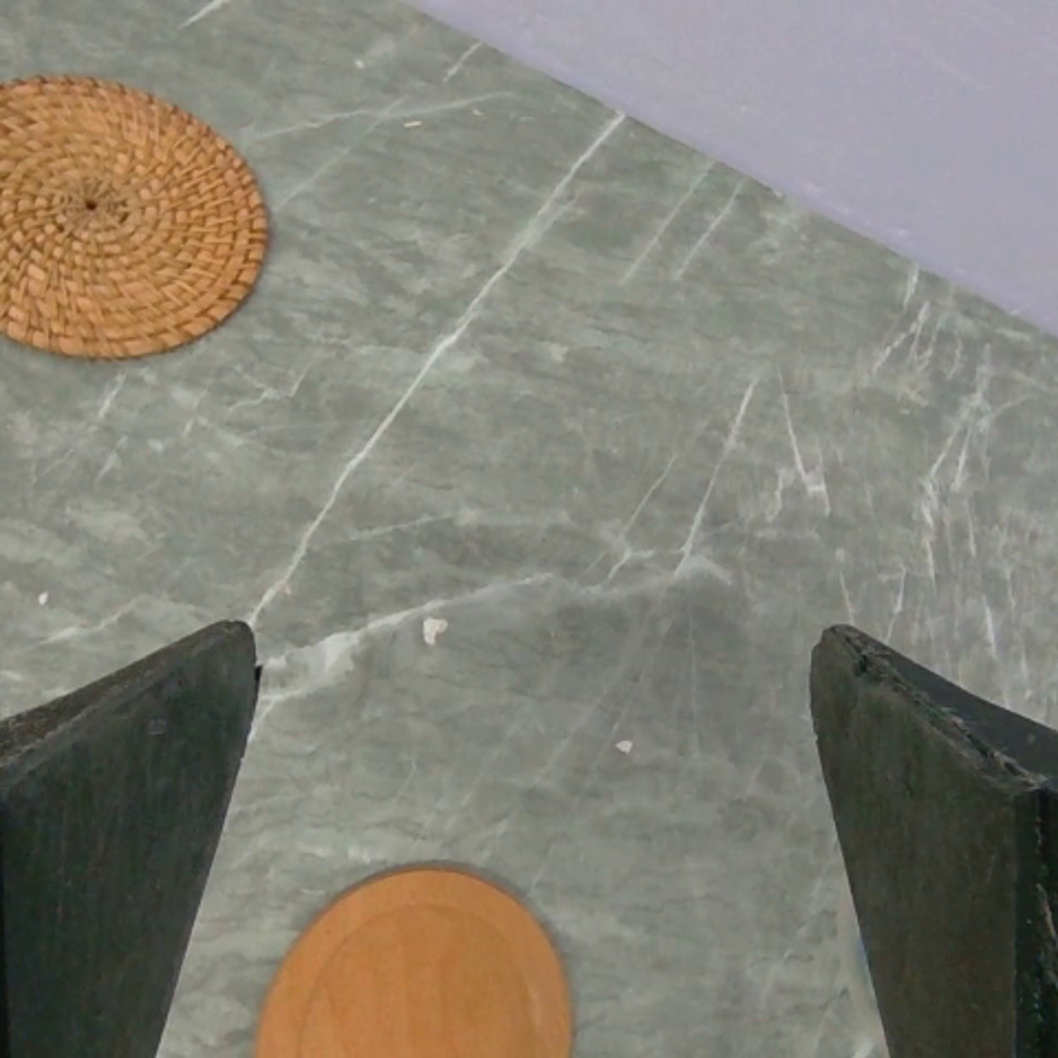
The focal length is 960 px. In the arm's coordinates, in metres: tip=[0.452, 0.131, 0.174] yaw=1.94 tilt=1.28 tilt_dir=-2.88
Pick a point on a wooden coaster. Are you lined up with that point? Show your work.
Wooden coaster: pixel (417, 970)
Spot straight below the gripper: (366, 777)
Offset right in the image: about 0.020 m
Offset up in the image: about -0.054 m
Image right, in the arm's axes = (cos(yaw), sin(yaw)) = (cos(1.94), sin(1.94)) = (-0.361, 0.933)
Image up, in the arm's axes = (-sin(yaw), cos(yaw)) = (-0.933, -0.361)
Move = offset right * image right + offset up * image up = 0.020 * (-0.361, 0.933) + (-0.054) * (-0.933, -0.361) = (0.043, 0.038) m
Target = tip + move = (0.452, 0.131) + (0.043, 0.038) = (0.495, 0.169) m
Length of the move = sqrt(0.043^2 + 0.038^2) = 0.057 m
Lined up (within 0.02 m)? 0.057 >= 0.02, so no
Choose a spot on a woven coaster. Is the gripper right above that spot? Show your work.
Woven coaster: pixel (87, 208)
Spot straight below the gripper: (366, 777)
Offset right in the image: about -0.109 m
Offset up in the image: about 0.176 m
Image right, in the arm's axes = (cos(yaw), sin(yaw)) = (cos(1.94), sin(1.94)) = (-0.361, 0.933)
Image up, in the arm's axes = (-sin(yaw), cos(yaw)) = (-0.933, -0.361)
Move = offset right * image right + offset up * image up = -0.109 * (-0.361, 0.933) + 0.176 * (-0.933, -0.361) = (-0.125, -0.165) m
Target = tip + move = (0.452, 0.131) + (-0.125, -0.165) = (0.327, -0.034) m
Length of the move = sqrt((-0.125)^2 + (-0.165)^2) = 0.207 m
Lined up (within 0.02 m)? 0.207 >= 0.02, so no
